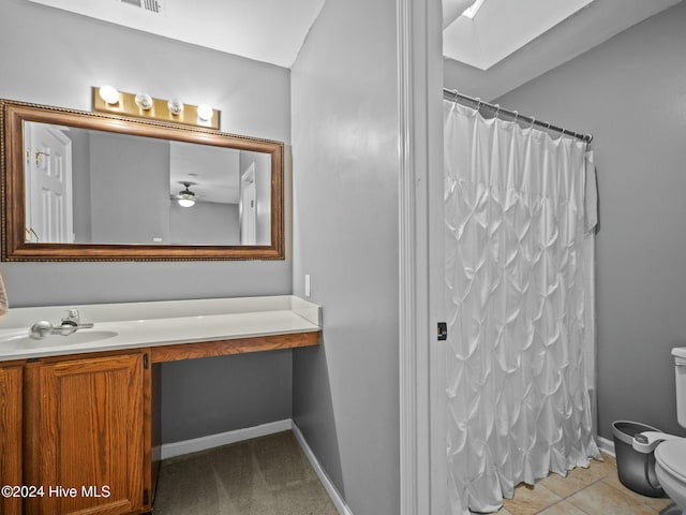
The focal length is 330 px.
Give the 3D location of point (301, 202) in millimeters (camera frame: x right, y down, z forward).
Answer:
(-255, -342, 2064)

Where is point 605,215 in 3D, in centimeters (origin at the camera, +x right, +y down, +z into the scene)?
(161, -26, 205)

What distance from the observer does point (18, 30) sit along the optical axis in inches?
67.1

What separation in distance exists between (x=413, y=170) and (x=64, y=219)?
186 centimetres

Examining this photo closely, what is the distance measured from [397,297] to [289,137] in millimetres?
1621

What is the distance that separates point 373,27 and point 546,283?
1.52 m

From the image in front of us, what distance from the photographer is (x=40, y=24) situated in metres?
1.74

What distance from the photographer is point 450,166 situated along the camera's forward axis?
1.54 metres

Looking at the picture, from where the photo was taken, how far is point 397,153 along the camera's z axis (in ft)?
3.58

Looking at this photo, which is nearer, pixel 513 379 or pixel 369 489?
pixel 369 489

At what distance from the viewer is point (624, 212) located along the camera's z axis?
1.96m

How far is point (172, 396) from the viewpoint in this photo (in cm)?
198

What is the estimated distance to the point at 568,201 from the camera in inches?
76.9

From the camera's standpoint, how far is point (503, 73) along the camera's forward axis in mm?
2328

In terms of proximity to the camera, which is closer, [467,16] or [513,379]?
[513,379]

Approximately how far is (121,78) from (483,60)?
2236mm

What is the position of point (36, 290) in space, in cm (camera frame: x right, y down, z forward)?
(-159, 17, 173)

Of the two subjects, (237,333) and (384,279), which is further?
(237,333)

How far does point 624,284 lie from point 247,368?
7.74 ft

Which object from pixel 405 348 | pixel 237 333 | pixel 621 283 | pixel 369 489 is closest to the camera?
pixel 405 348

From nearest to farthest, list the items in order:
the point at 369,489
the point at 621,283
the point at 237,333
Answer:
the point at 369,489 → the point at 237,333 → the point at 621,283

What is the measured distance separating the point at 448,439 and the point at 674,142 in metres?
1.92

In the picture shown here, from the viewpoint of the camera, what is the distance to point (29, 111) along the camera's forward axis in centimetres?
171
